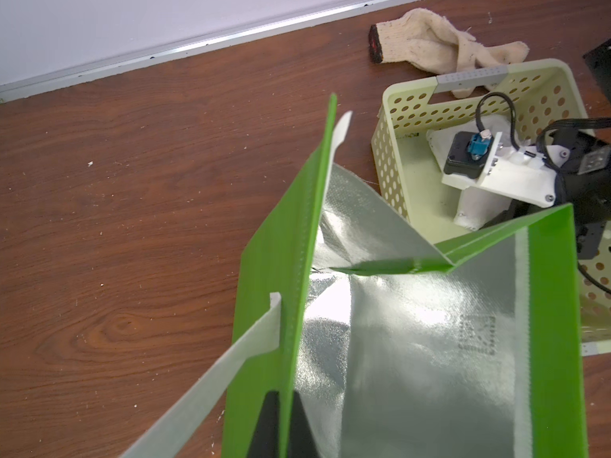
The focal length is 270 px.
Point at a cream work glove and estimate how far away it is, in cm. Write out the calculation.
Pixel: (429, 40)
Edges: (370, 30), (525, 58)
Size in the image = √((525 - 370)² + (58 - 30)²) = 158 px
Real size ≈ 22.2 cm
Depth = focal length × real size / size in the image = 270 × 22.2 / 158 = 37.9 cm
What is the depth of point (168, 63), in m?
0.438
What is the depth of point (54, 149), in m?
0.419
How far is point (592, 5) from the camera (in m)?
0.418
